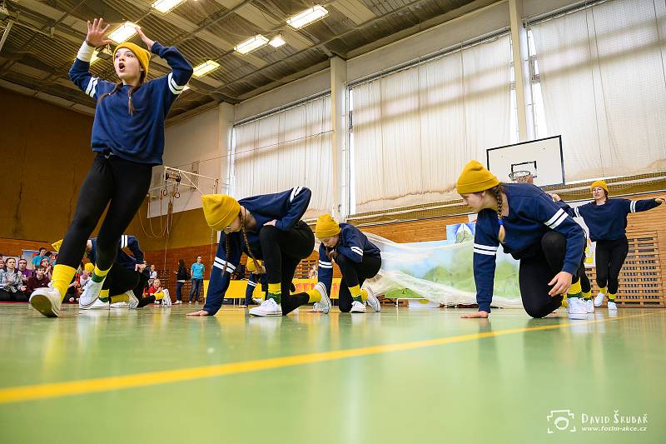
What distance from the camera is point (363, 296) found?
5.23 metres

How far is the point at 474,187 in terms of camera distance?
2639 millimetres

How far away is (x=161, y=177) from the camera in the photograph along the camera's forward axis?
16.9 metres

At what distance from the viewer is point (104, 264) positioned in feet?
9.81

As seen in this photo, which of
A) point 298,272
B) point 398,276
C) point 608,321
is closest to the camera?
point 608,321

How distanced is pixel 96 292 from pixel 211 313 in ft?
2.88

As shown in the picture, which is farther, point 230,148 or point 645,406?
point 230,148

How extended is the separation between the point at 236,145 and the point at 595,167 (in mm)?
11154

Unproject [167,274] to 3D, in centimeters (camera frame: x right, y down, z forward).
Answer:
(-604, 192, 1636)

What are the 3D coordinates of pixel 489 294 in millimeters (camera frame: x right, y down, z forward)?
(1011, 466, 2883)

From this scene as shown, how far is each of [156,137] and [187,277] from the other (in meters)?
13.2

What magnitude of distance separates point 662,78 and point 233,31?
381 inches

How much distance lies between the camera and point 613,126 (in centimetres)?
879

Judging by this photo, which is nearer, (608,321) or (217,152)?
(608,321)

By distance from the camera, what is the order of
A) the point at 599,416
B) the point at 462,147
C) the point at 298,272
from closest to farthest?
the point at 599,416 < the point at 462,147 < the point at 298,272

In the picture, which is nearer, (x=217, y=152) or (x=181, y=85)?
(x=181, y=85)

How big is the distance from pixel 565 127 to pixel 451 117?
2.56 m

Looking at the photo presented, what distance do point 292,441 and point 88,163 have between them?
18.4 meters

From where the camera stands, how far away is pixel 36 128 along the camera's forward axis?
1523 cm

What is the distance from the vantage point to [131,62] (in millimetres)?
2779

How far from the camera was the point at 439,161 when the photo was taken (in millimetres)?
10836

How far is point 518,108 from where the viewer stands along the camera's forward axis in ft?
31.9

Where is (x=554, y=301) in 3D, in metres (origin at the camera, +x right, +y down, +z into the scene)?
(1.38, 0.49, 2.79)
